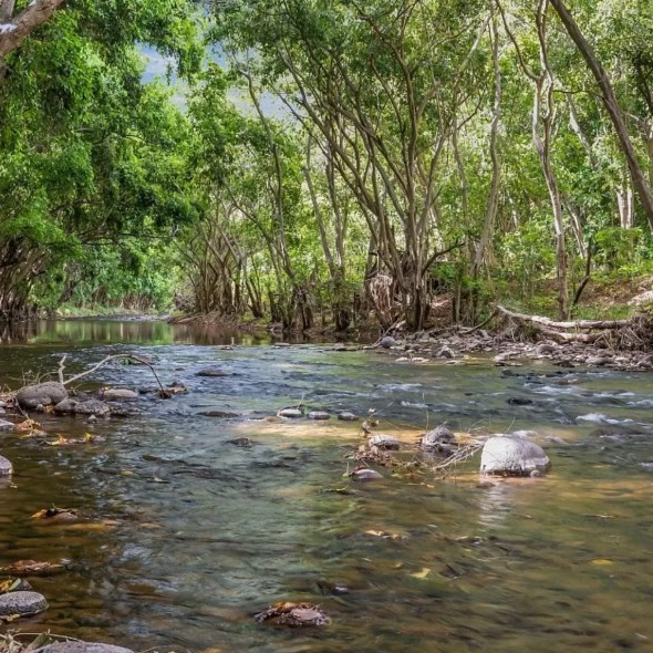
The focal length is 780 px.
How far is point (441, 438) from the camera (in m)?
6.76
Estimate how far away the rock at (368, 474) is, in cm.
558.6
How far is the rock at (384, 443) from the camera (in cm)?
667.6
